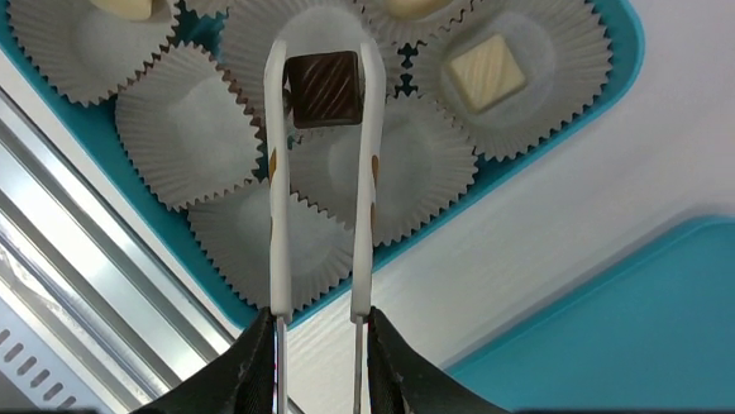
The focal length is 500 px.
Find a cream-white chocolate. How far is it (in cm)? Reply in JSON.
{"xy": [486, 74], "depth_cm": 20.3}
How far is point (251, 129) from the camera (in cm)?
19.6
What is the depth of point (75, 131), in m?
0.19
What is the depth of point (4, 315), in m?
0.29
